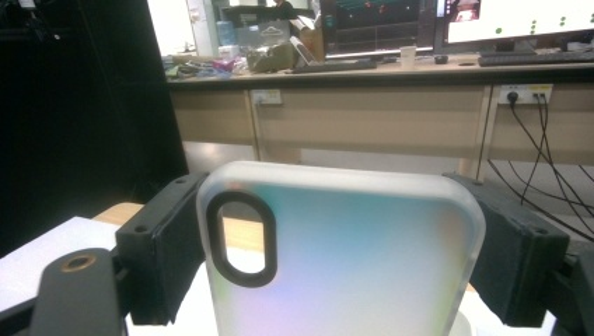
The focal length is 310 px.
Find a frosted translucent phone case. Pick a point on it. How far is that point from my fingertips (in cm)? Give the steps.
Where the fingertips would meet: pixel (321, 186), depth: about 11.2 cm
Frosted translucent phone case: pixel (374, 240), depth: about 7.7 cm
Forward = object depth - fingertip depth = 7.7 - 11.2 = -3.5 cm
Right of the fingertips: about 1.1 cm
Down from the fingertips: about 1.2 cm
Distance = sqrt(forward^2 + right^2 + down^2) = sqrt((-3.5)^2 + 1.1^2 + 1.2^2) = 3.9 cm
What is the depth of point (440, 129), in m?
1.44
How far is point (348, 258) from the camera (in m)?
0.08
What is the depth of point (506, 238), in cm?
7.6
